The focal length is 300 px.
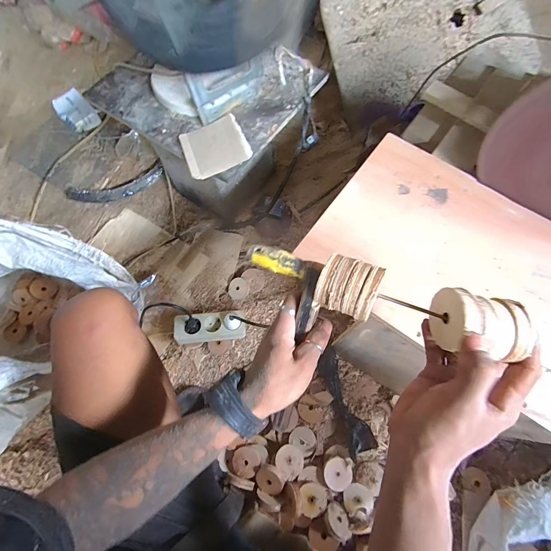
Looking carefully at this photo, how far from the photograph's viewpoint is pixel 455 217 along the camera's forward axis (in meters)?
0.457

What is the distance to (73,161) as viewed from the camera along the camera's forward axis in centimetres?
98.5

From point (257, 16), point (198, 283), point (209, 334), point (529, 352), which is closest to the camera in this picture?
point (529, 352)

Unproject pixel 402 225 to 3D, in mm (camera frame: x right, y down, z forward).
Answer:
(190, -75, 445)

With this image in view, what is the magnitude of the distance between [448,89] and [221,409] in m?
0.635

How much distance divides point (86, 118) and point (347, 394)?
1.215 meters

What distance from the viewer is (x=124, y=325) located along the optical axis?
1.264 feet

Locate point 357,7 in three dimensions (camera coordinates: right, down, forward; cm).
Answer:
(27.8, -90.3, 100.1)

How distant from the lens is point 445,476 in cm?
22.7

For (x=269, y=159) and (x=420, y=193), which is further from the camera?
(x=269, y=159)

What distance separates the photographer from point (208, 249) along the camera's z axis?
81.2 centimetres

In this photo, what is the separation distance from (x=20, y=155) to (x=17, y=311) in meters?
0.631

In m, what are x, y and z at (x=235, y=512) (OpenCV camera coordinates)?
(-0.056, 0.332, 0.416)

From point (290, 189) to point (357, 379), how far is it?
0.558 meters

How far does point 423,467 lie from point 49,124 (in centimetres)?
144.0

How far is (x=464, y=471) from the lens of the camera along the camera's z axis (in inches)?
23.04

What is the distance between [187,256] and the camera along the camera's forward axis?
2.634 ft

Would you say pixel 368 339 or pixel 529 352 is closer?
pixel 529 352

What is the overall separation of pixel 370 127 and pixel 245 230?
510 millimetres

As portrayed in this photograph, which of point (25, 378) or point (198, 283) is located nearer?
point (25, 378)

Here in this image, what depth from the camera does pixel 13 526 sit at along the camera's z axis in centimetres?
22.7

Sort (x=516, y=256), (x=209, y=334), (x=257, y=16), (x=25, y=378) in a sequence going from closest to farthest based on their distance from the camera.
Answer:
(x=257, y=16) → (x=516, y=256) → (x=25, y=378) → (x=209, y=334)

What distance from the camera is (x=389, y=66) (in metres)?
0.968
